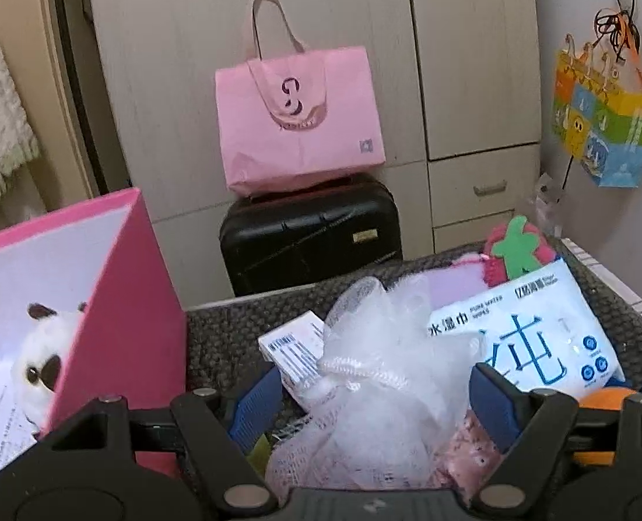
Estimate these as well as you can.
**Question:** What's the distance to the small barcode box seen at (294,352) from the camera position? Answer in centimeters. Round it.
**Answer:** Measured from the camera, the small barcode box seen at (294,352) is 24 centimeters away.

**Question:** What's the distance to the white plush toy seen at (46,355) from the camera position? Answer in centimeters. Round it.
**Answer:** Measured from the camera, the white plush toy seen at (46,355) is 20 centimeters away.

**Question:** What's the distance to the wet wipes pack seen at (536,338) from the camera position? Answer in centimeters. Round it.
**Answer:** Measured from the camera, the wet wipes pack seen at (536,338) is 19 centimeters away.

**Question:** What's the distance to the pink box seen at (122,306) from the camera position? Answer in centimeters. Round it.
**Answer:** Measured from the camera, the pink box seen at (122,306) is 19 centimeters away.

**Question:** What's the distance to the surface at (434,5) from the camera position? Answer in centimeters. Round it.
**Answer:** Measured from the camera, the surface at (434,5) is 86 centimeters away.

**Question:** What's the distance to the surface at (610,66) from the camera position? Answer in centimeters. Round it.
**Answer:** Measured from the camera, the surface at (610,66) is 61 centimeters away.

